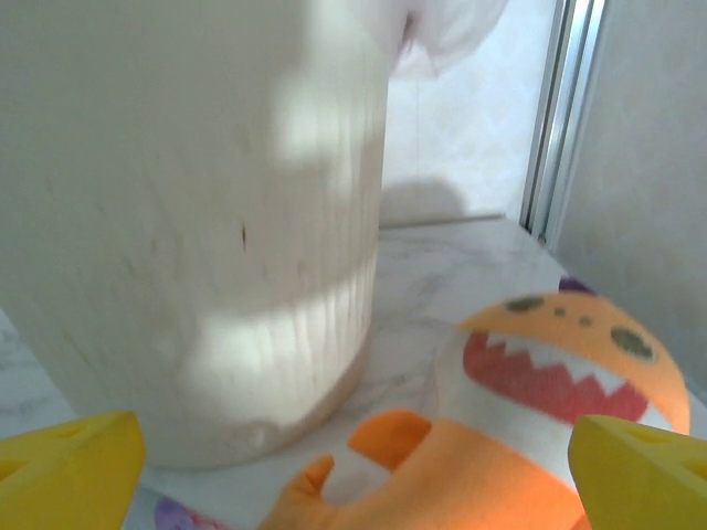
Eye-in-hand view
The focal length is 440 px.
The remaining forward travel before the fingers are even with the orange toy at x=538, y=361 is 9.6 centimetres.
Laterally, the orange toy at x=538, y=361 lies away from the gripper tips by 8.4 centimetres to the right.
